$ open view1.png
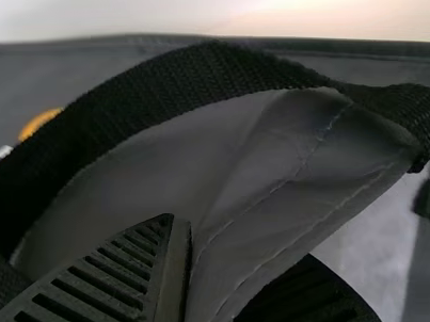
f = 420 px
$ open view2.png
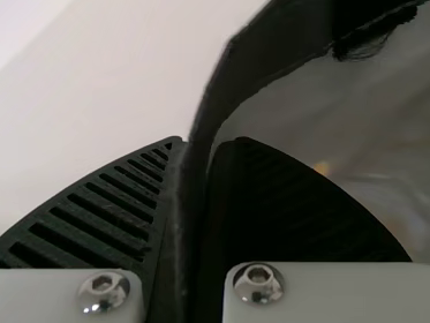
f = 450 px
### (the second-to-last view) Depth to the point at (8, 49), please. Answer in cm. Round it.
around 45 cm

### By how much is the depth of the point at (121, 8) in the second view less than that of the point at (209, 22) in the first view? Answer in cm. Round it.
7 cm

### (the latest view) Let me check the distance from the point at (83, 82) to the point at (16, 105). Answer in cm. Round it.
around 9 cm

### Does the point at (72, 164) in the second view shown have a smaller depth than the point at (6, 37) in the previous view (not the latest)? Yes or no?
no

